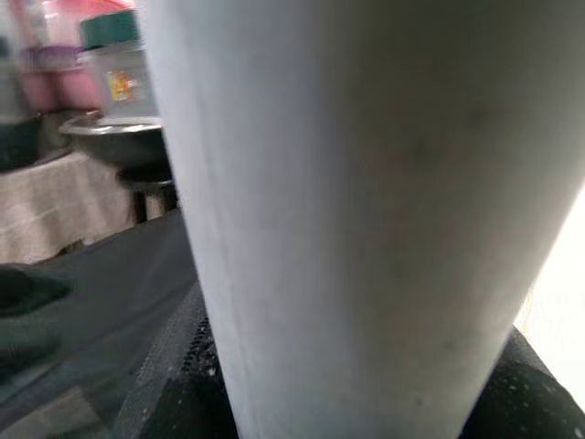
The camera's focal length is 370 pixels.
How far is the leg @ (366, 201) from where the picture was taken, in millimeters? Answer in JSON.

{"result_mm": 47}

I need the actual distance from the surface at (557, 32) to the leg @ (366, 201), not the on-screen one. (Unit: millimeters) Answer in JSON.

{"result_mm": 28}

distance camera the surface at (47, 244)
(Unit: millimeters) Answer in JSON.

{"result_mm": 821}

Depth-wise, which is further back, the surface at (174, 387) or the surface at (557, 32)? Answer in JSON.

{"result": "surface at (174, 387)"}

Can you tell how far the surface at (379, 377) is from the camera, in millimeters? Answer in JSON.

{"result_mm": 60}

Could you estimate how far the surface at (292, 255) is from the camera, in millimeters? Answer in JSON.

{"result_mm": 51}

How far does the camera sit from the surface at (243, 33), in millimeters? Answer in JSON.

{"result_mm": 43}

